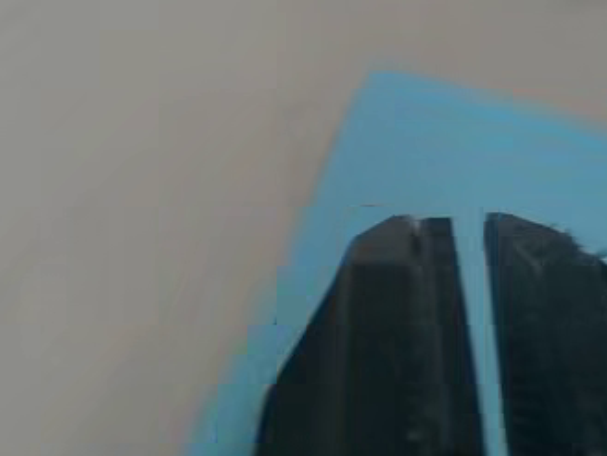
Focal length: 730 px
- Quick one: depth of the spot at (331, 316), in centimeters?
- 7.4cm
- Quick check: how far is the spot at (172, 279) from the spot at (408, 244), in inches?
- 4.6in
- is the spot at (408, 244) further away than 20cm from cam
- No
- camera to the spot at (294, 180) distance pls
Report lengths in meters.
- 0.202m
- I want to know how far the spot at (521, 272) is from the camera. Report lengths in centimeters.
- 7.3cm
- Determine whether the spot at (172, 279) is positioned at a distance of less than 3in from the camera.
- No
